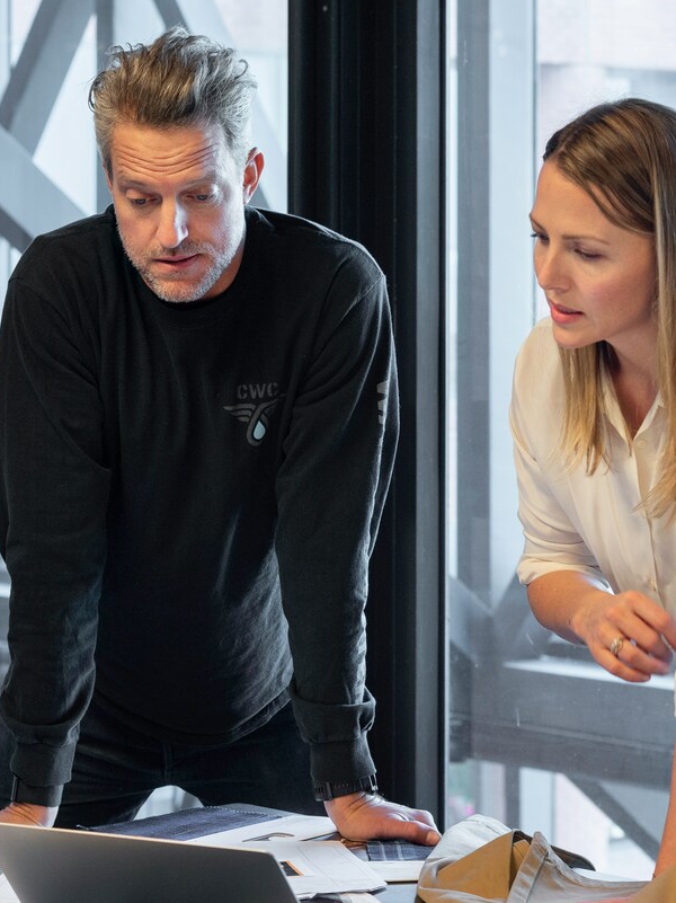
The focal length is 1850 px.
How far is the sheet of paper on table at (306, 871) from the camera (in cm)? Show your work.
Edges: (244, 845), (386, 884)
Real span ~ 13.6 cm
Apparent span = sqrt((386 - 244)**2 + (884 - 845)**2) = 147 px
Depth = focal length * real span / apparent span = 1850 * 13.6 / 147 = 171.2 cm
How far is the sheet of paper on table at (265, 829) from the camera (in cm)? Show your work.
Edges: (193, 840), (337, 829)
Real span ~ 14.7 cm
Apparent span = sqrt((337 - 193)**2 + (840 - 829)**2) = 144 px
Depth = focal length * real span / apparent span = 1850 * 14.7 / 144 = 188.9 cm
